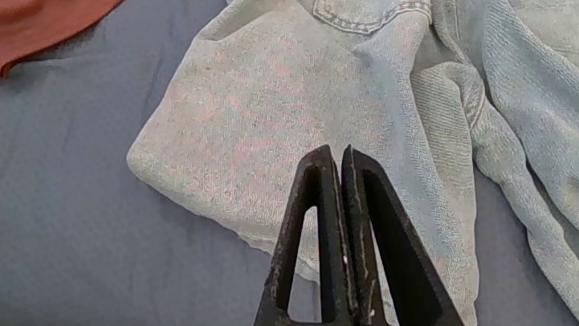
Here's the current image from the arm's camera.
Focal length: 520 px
the spot at pixel column 173, row 31 depth value ... 46.3 cm
the spot at pixel column 316, row 120 depth estimate ... 35.8 cm
the spot at pixel column 487, row 178 depth (from camera) ... 37.5 cm
the spot at pixel column 78, row 21 depth from viewpoint ... 46.9 cm
depth order the spot at pixel column 523, row 176 vs the spot at pixel column 34, row 94 - farther ... The spot at pixel column 34, row 94
the spot at pixel column 313, row 95 depth ... 36.6 cm
